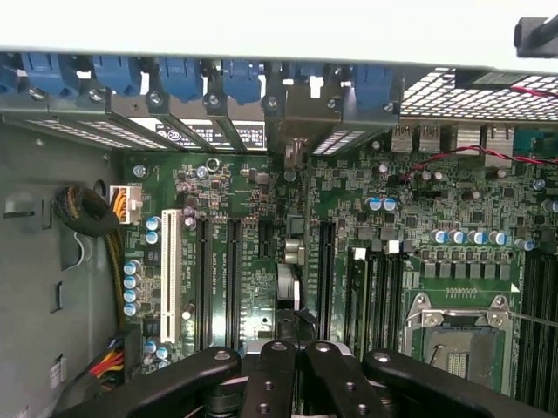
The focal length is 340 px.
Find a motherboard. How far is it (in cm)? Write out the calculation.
Position in the image: (411, 260)
Opposite edges: (125, 247), (551, 275)
Apparent size = sqrt((551 - 125)^2 + (275 - 247)^2) = 427 px
Physical size: about 28.9 cm
Depth = focal length * physical size / apparent size = 340 * 28.9 / 427 = 23.0 cm
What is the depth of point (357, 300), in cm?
23.3
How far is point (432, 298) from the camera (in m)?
0.235
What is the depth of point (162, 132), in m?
0.164
